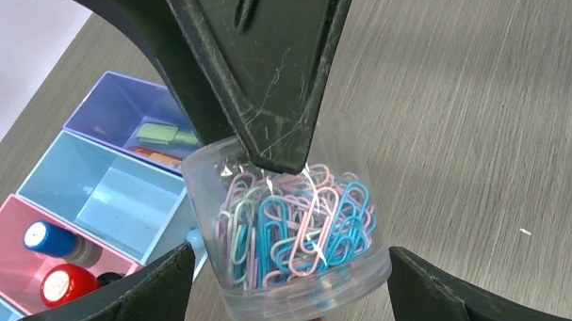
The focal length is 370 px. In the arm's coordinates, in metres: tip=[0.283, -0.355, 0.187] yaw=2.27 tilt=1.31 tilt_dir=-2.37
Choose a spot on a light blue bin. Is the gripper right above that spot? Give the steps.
Light blue bin: pixel (122, 200)
Spot straight below the gripper: (294, 253)
Error right in the picture: about -0.230 m
Error up in the picture: about 0.124 m
Picture right, in the arm's axes = (cos(yaw), sin(yaw)) = (cos(2.27), sin(2.27)) = (-0.644, 0.765)
Picture up, in the arm's axes = (-sin(yaw), cos(yaw)) = (-0.765, -0.644)
Move = error right * picture right + error up * picture up = -0.230 * (-0.644, 0.765) + 0.124 * (-0.765, -0.644) = (0.053, -0.256) m
New position = tip + move = (0.283, -0.355) + (0.053, -0.256) = (0.336, -0.611) m
Distance to move = sqrt(0.053^2 + (-0.256)^2) = 0.261 m
Lined up (within 0.02 m)? 0.261 >= 0.02, so no
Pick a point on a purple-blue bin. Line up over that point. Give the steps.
Purple-blue bin: pixel (122, 103)
Spot straight below the gripper: (294, 253)
Error right in the picture: about -0.224 m
Error up in the picture: about 0.224 m
Picture right, in the arm's axes = (cos(yaw), sin(yaw)) = (cos(2.27), sin(2.27)) = (-0.644, 0.765)
Picture up, in the arm's axes = (-sin(yaw), cos(yaw)) = (-0.765, -0.644)
Move = error right * picture right + error up * picture up = -0.224 * (-0.644, 0.765) + 0.224 * (-0.765, -0.644) = (-0.027, -0.316) m
New position = tip + move = (0.283, -0.355) + (-0.027, -0.316) = (0.256, -0.671) m
Distance to move = sqrt((-0.027)^2 + (-0.316)^2) = 0.317 m
Lined up to begin with (within 0.02 m)? 0.317 >= 0.02, so no
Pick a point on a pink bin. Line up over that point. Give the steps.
Pink bin: pixel (24, 267)
Spot straight below the gripper: (294, 253)
Error right in the picture: about -0.321 m
Error up in the picture: about 0.055 m, ignoring height (the point only appears below the landing spot because of the viewpoint)
Picture right, in the arm's axes = (cos(yaw), sin(yaw)) = (cos(2.27), sin(2.27)) = (-0.644, 0.765)
Picture up, in the arm's axes = (-sin(yaw), cos(yaw)) = (-0.765, -0.644)
Move = error right * picture right + error up * picture up = -0.321 * (-0.644, 0.765) + 0.055 * (-0.765, -0.644) = (0.165, -0.281) m
New position = tip + move = (0.283, -0.355) + (0.165, -0.281) = (0.448, -0.636) m
Distance to move = sqrt(0.165^2 + (-0.281)^2) = 0.326 m
Lined up to begin with (within 0.02 m)? 0.326 >= 0.02, so no
